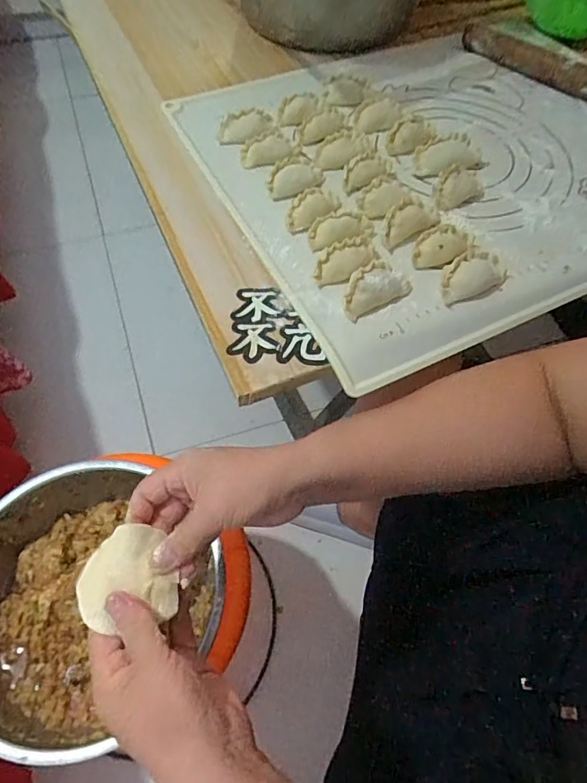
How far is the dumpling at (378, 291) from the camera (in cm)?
38.7
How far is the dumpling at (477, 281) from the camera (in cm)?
39.8
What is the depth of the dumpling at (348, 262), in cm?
40.5
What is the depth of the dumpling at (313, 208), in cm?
43.5
